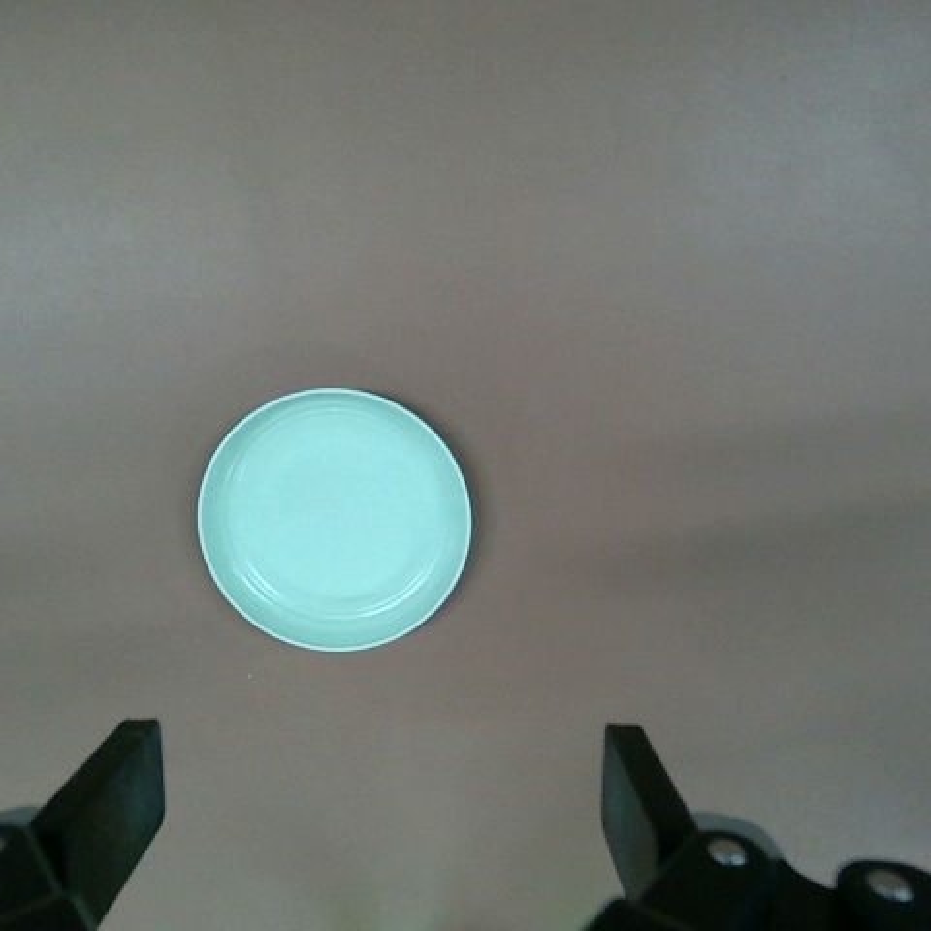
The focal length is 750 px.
Q: Could you tell me the width of the blue plate?
A) 9.6 centimeters
B) 19.9 centimeters
C) 41.2 centimeters
A: B)
